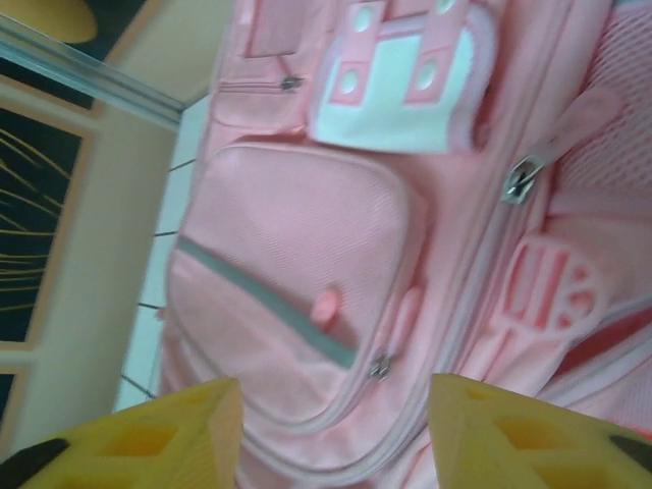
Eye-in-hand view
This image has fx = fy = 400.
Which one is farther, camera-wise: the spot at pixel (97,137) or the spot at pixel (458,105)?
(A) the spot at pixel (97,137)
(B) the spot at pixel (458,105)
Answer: (A)
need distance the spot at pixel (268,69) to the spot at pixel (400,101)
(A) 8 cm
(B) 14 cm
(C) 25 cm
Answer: (B)
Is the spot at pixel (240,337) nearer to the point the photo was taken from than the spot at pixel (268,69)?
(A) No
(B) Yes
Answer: (B)
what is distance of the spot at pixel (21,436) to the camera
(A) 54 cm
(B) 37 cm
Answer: (A)
